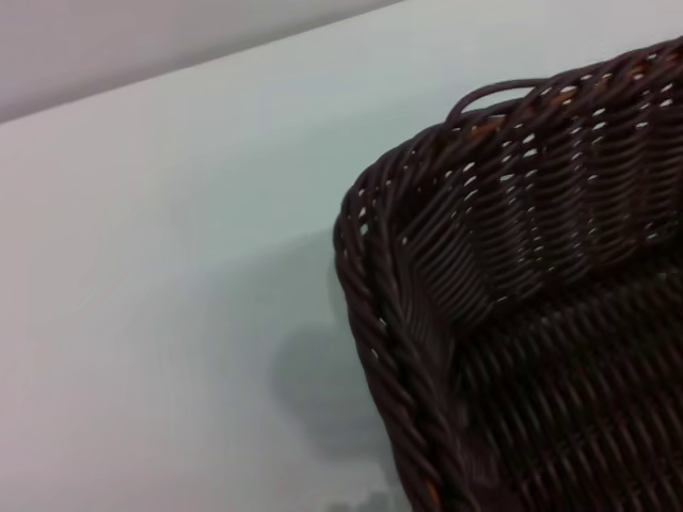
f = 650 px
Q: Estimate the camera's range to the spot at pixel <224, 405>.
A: Looks like 32.6 cm.
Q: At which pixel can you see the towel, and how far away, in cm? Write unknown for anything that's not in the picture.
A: unknown
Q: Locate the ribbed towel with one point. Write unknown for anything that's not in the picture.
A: unknown
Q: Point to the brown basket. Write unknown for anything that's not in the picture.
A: <512, 320>
